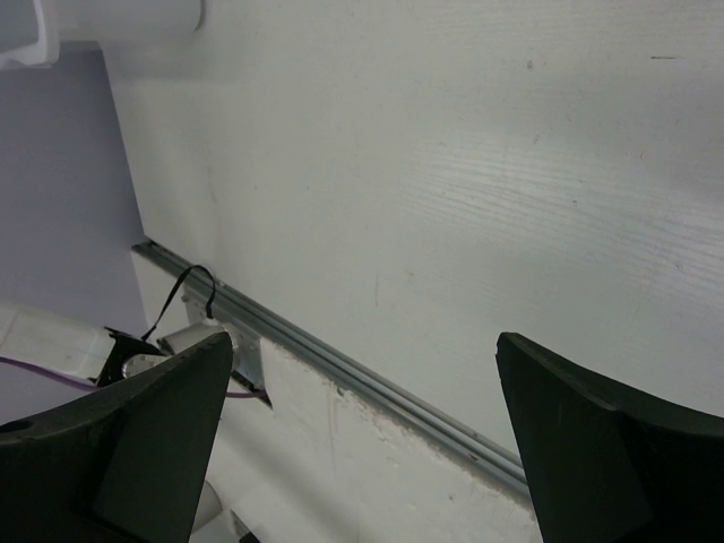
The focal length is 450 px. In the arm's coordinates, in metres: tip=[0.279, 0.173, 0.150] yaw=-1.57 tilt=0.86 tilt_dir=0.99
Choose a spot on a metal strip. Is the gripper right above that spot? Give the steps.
Metal strip: pixel (458, 440)
Where the gripper would land: (558, 233)
Offset right in the picture ≈ -0.054 m
Offset up in the picture ≈ -0.195 m
Picture right, in the arm's axes = (cos(yaw), sin(yaw)) = (cos(-1.57), sin(-1.57)) = (0.001, -1.000)
Picture up, in the arm's axes = (-sin(yaw), cos(yaw)) = (1.000, 0.001)
Move = offset right * picture right + offset up * picture up = -0.054 * (0.001, -1.000) + (-0.195) * (1.000, 0.001) = (-0.195, 0.054) m
Goal = tip + move = (0.279, 0.173) + (-0.195, 0.054) = (0.084, 0.227) m
Distance to move = sqrt((-0.195)^2 + 0.054^2) = 0.202 m
Lined up (within 0.02 m)? 0.202 >= 0.02, so no
